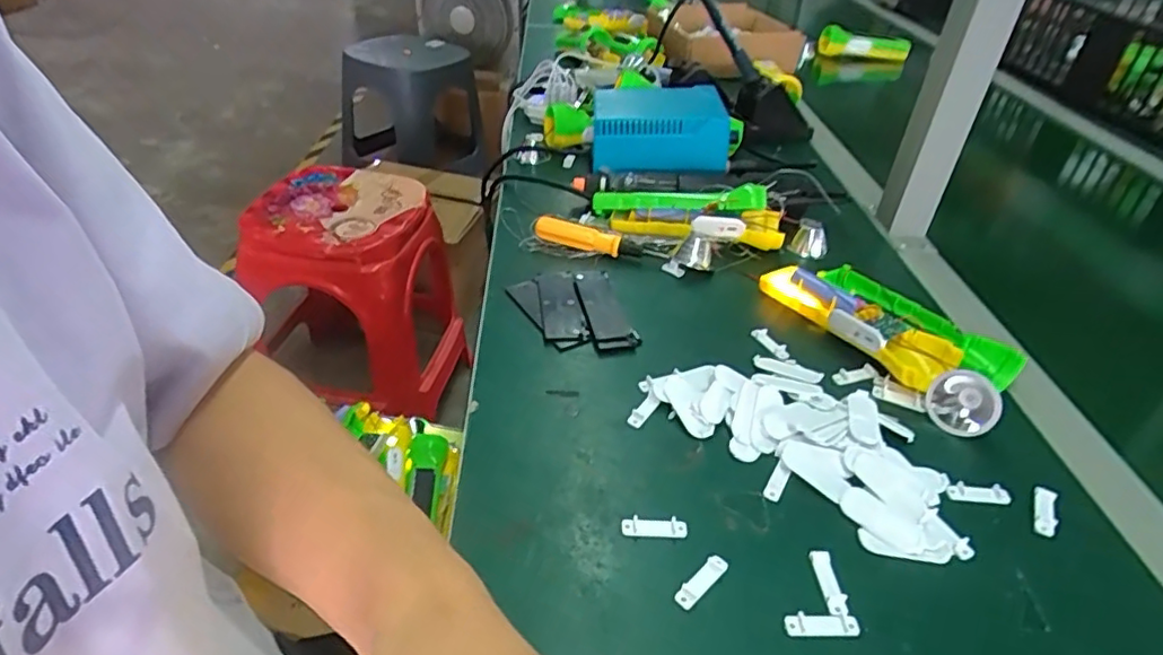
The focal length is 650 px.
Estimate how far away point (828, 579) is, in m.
0.344
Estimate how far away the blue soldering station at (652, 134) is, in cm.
69.7
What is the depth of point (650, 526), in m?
0.372
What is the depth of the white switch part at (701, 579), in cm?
34.9
